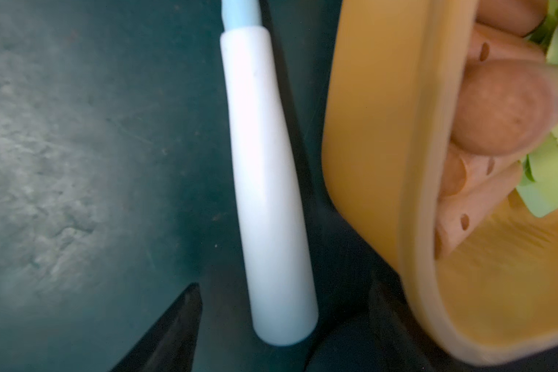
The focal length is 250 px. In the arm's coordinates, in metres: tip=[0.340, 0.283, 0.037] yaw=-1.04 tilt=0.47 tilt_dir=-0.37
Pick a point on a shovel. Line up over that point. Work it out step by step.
Shovel: pixel (267, 193)
Going straight down, the gripper lands at: (293, 304)
Offset right in the picture ≈ -0.010 m
Offset up in the picture ≈ 0.042 m
Picture right, in the arm's axes = (cos(yaw), sin(yaw)) = (cos(-1.04), sin(-1.04)) = (0.506, -0.862)
Picture up, in the arm's axes = (-sin(yaw), cos(yaw)) = (0.862, 0.506)
Move = offset right × picture right + offset up × picture up = -0.010 × (0.506, -0.862) + 0.042 × (0.862, 0.506) = (0.031, 0.030) m
New position = tip + move = (0.340, 0.283) + (0.031, 0.030) = (0.371, 0.313) m
Distance to move = √(0.031² + 0.030²) = 0.043 m
Lined up before moving (within 0.02 m)? 0.043 ≥ 0.02, so no
